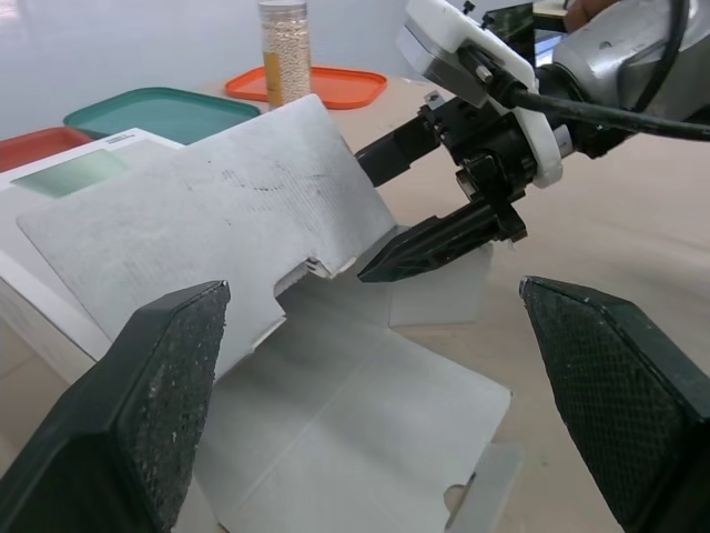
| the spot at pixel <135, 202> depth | 15.4 centimeters |
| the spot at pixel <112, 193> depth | 15.1 centimeters |
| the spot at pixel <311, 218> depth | 19.8 centimeters |
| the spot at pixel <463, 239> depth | 21.8 centimeters |
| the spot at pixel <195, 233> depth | 16.4 centimeters |
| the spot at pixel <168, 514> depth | 6.5 centimeters |
